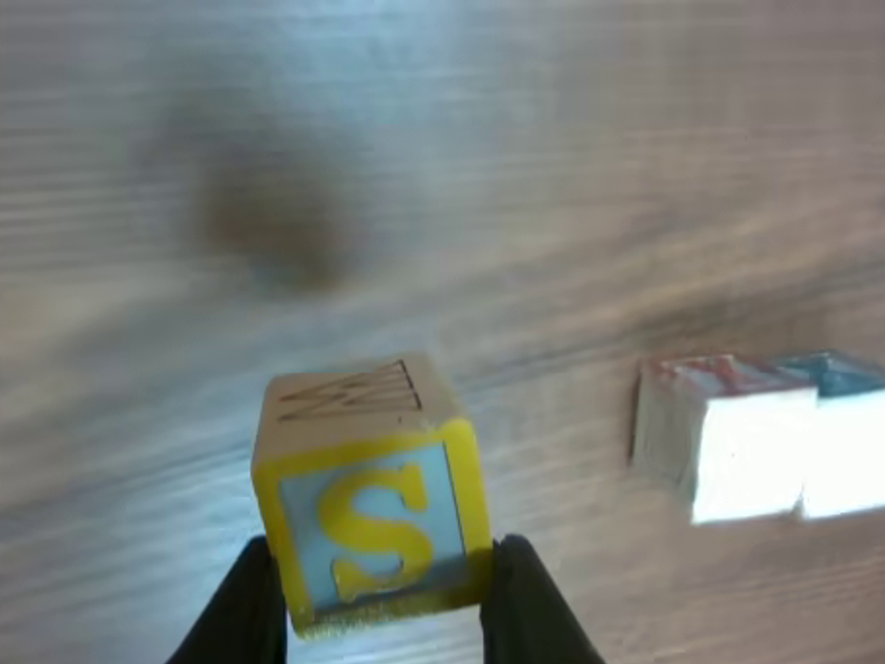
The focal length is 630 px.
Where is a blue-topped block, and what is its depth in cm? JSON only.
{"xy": [872, 398], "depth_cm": 15.0}
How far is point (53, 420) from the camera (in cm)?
15.0
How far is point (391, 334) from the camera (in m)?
0.157
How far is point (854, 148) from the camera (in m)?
0.162
